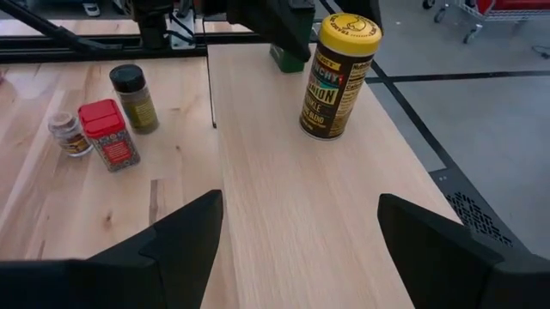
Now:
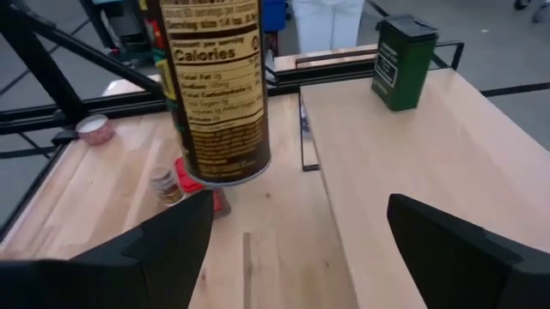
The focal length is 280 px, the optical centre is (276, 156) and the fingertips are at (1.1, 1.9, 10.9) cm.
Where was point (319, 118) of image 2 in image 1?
[221, 78]
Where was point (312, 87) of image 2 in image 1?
[217, 47]
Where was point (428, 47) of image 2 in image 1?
[307, 20]
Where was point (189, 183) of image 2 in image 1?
[93, 129]
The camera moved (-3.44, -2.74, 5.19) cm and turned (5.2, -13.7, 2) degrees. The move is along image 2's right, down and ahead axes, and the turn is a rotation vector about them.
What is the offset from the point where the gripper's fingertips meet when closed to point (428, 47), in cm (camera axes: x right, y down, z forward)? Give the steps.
Same point in image 1: (307, 20)
Lens distortion: small
Corrected for the turn = (307, 20) rotated by (-5.2, 13.7, -2) degrees = (371, 42)
Disparity in x = 371 - 428 = -57 px
Pixels from centre = 371 - 276 = 95 px
Depth = (focal length × move right - pixels from centre × move ahead) / disparity = (280 × (-3.44) - 95 × 5.19) / (-57) = (-963.2 - 493.05) / (-57) = -1456.25 / (-57) = 25.5 cm
Right of the camera ≈ 14.0 cm
Down from the camera ≈ -10.1 cm
Offset = (right, down, depth) - fingertips = (14.0, -10.1, 25.5) - (1.1, 1.9, 10.9) = (12.9, -12.0, 14.6) cm
Between the fingers? no
